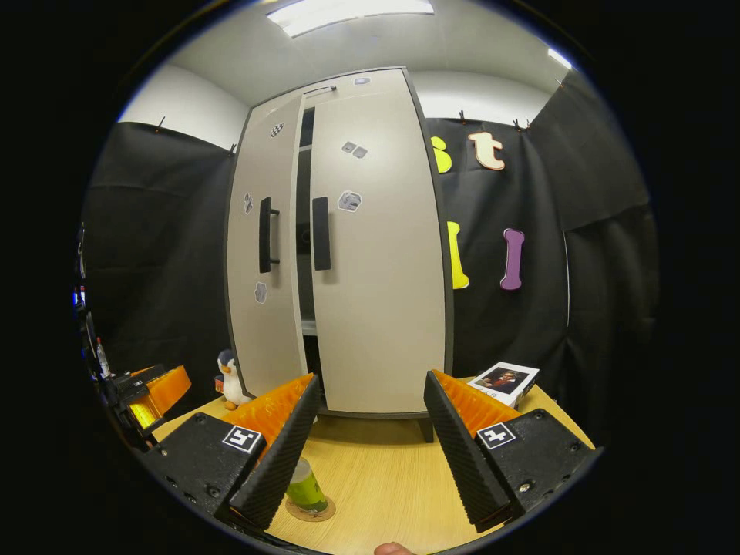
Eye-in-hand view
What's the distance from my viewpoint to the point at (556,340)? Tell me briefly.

From the lens, the point at (556,340) is about 31.7 inches away.

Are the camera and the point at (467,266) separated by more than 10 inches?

Yep.

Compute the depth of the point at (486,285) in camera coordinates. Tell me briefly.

From the viewpoint of this photo, the point at (486,285) is 33.8 inches away.

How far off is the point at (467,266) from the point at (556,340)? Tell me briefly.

From the point at (556,340) to the point at (467,266) it is 26.0 inches.

